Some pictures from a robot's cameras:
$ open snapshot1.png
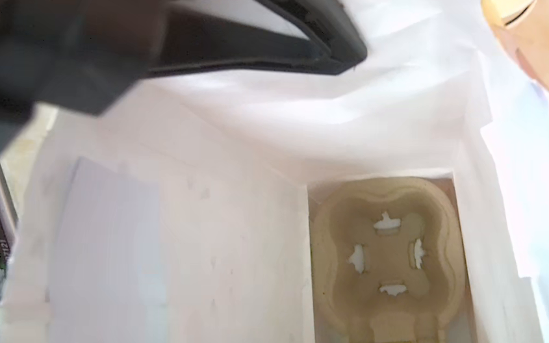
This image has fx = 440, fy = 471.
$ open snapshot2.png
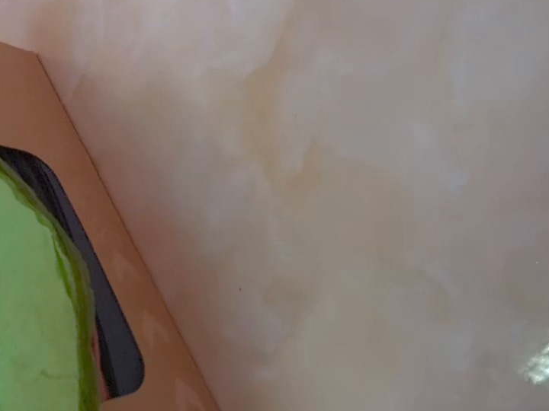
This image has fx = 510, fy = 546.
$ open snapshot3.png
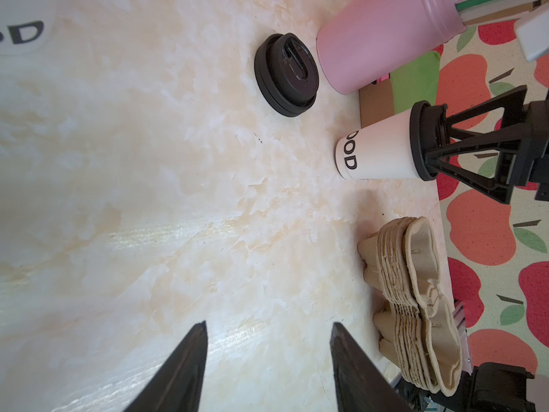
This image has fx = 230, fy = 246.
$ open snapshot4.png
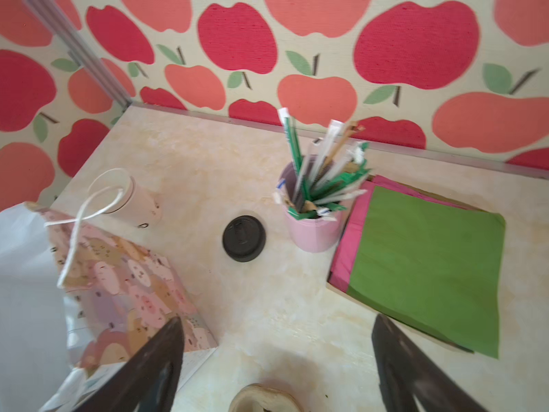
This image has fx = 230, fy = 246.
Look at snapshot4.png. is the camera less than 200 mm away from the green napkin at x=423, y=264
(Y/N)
N
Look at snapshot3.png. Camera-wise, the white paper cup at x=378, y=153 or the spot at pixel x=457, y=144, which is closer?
spot at pixel x=457, y=144
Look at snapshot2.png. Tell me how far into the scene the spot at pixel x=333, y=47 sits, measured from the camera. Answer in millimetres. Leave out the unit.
140
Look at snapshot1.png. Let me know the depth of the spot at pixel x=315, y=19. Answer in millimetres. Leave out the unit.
119
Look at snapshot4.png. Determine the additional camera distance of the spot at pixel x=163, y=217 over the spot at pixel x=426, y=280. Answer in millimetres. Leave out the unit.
193
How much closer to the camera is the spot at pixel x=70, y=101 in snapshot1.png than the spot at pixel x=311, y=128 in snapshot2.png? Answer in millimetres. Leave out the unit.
68
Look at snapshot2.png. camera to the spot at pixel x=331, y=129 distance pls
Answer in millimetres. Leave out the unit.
138
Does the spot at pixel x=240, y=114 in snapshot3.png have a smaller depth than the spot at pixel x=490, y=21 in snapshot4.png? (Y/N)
Y
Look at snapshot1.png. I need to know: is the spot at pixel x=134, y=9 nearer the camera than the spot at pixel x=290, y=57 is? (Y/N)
Y
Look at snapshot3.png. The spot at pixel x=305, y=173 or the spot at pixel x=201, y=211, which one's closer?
spot at pixel x=201, y=211
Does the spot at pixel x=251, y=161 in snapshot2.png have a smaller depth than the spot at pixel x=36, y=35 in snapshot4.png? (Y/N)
Y
